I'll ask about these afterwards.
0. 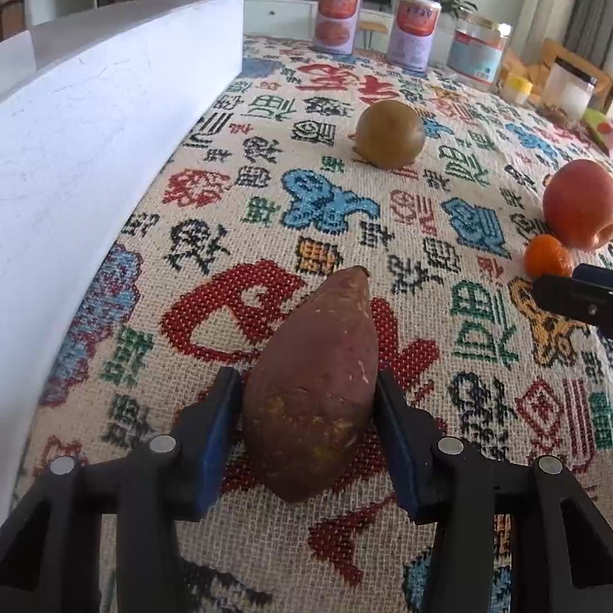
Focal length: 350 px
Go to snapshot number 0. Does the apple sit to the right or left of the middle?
right
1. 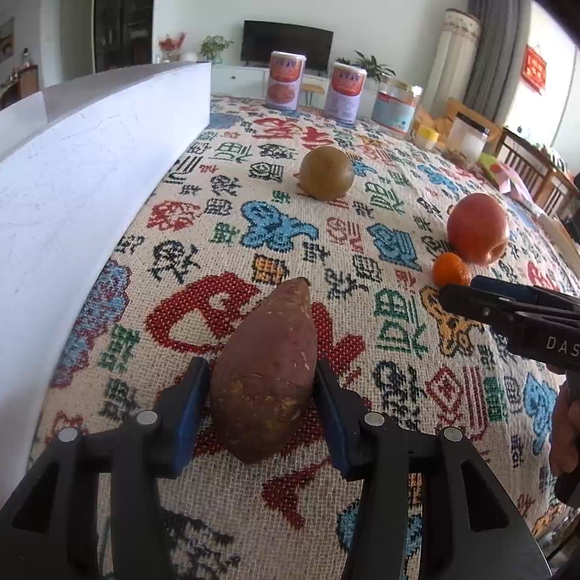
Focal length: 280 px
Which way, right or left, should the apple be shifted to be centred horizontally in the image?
left
